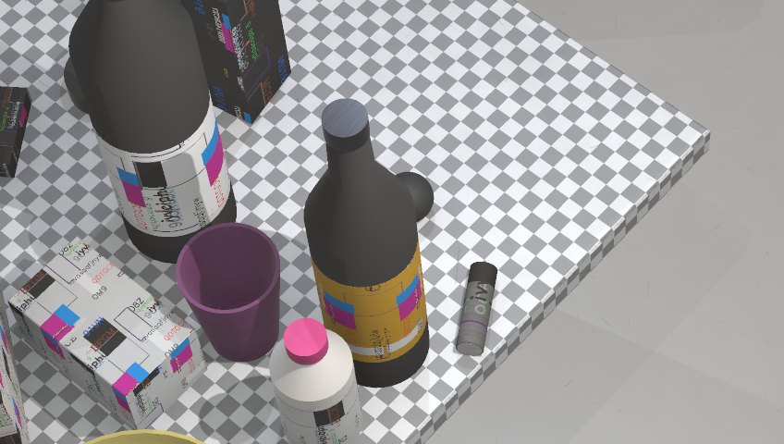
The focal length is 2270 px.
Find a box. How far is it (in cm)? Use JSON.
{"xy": [108, 335], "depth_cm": 164.6}
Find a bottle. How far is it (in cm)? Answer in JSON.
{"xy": [366, 253], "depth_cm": 152.0}
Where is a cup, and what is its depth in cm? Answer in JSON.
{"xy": [233, 282], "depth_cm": 170.4}
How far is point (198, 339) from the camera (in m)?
1.657
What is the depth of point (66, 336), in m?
1.648
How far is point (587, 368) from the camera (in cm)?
264.2
